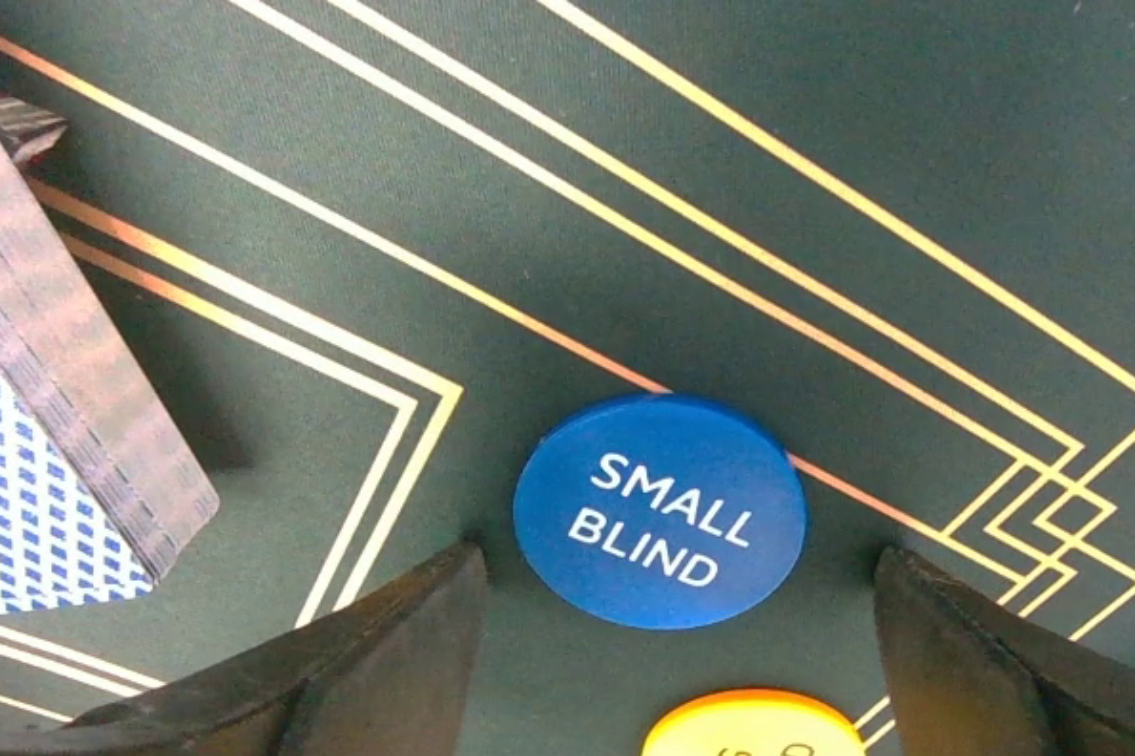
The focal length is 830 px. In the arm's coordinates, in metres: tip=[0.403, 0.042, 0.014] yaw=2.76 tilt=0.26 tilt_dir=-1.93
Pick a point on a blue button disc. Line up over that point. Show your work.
Blue button disc: at (657, 495)
Going straight down, the gripper lands at: (677, 558)
Offset right in the picture ≈ -0.003 m
Offset up in the picture ≈ 0.018 m
Picture right, in the arm's axes = (cos(yaw), sin(yaw)) = (cos(2.76), sin(2.76)) = (-0.928, 0.372)
Picture up, in the arm's axes = (-sin(yaw), cos(yaw)) = (-0.372, -0.928)
Move = offset right × picture right + offset up × picture up = -0.003 × (-0.928, 0.372) + 0.018 × (-0.372, -0.928) = (-0.004, -0.018) m
Target = tip + move = (0.403, 0.042) + (-0.004, -0.018) = (0.399, 0.024) m
Length of the move = √((-0.004)² + (-0.018)²) = 0.018 m
Lined up before the move (within 0.02 m)? 0.018 < 0.02, so yes
